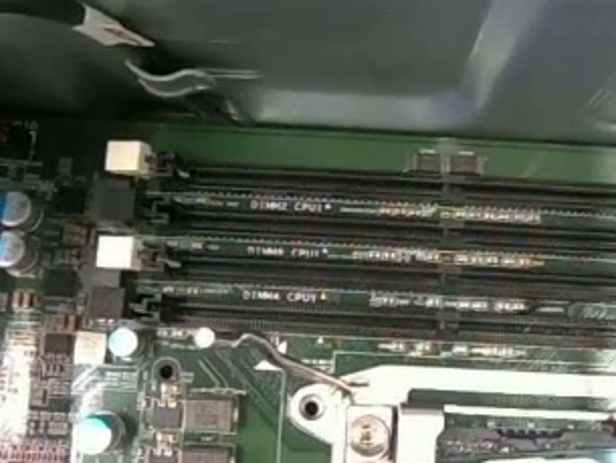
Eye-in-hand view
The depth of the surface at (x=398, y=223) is 18.0 cm.
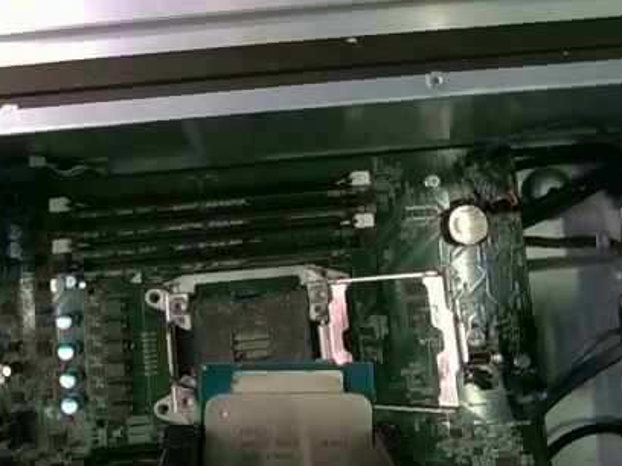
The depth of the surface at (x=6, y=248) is 29.3 cm.
